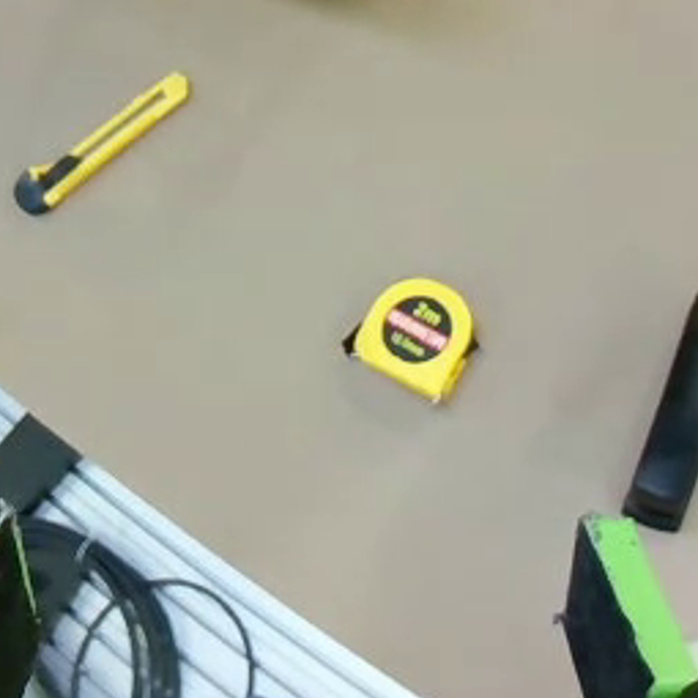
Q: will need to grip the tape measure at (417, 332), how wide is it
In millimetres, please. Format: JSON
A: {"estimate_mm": 60}
